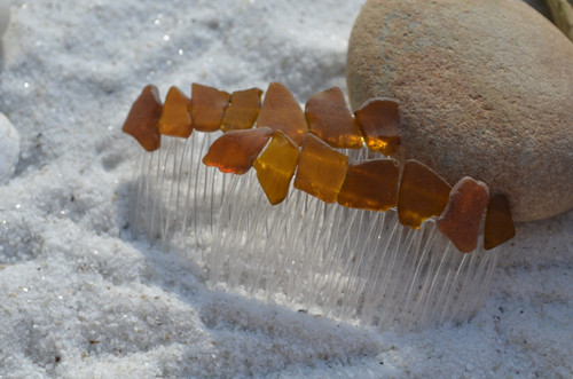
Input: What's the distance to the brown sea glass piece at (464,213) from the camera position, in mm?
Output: I'd estimate 263mm.
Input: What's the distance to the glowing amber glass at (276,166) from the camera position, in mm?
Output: I'd estimate 267mm.
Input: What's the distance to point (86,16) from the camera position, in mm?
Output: I'd estimate 327mm.
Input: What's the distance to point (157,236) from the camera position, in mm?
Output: I'd estimate 291mm.
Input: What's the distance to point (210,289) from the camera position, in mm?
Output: I'd estimate 280mm.
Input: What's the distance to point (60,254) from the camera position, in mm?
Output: I'd estimate 279mm.
